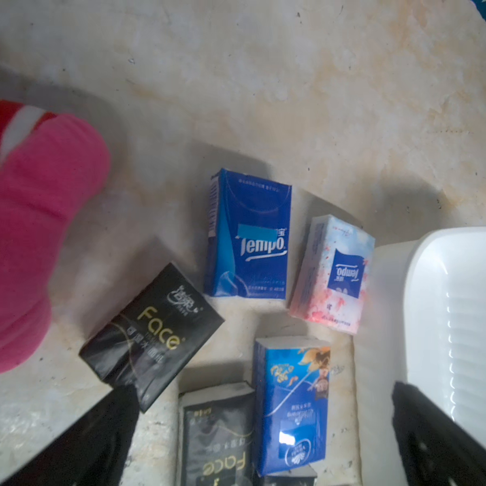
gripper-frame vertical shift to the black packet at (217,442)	3.2 inches down
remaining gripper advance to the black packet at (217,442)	1.2 inches
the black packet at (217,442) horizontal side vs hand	left
